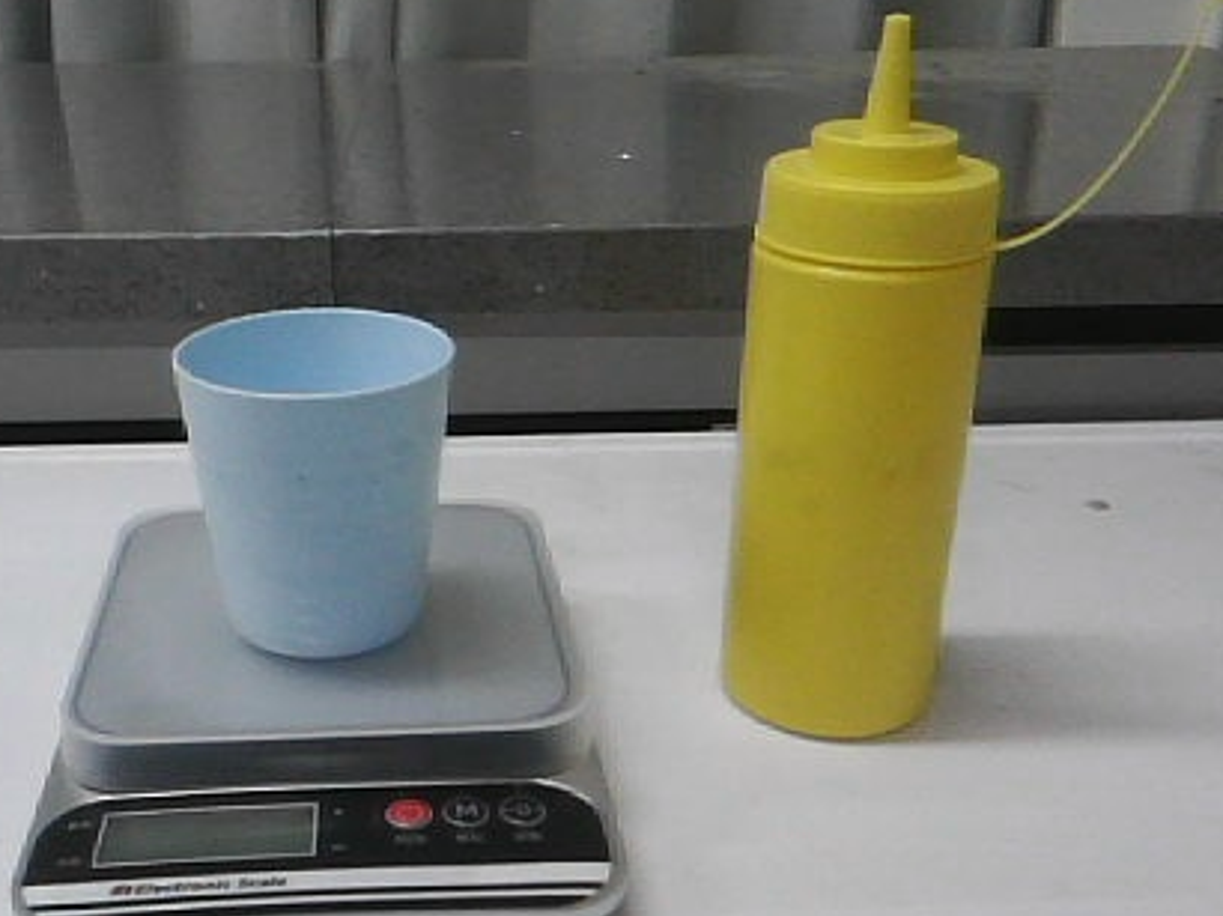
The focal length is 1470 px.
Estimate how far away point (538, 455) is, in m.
0.65
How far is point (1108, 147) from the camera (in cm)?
123.1
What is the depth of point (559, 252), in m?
0.63
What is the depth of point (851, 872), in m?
0.38
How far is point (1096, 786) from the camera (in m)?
0.41
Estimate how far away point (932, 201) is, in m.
0.37
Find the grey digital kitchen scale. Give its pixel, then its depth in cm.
(219, 798), 37.7 cm
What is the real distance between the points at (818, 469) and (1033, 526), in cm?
21.3
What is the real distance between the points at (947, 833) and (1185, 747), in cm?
8.9
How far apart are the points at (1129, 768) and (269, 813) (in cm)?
24.4
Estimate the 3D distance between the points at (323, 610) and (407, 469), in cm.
4.5
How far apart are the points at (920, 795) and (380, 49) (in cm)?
93.9
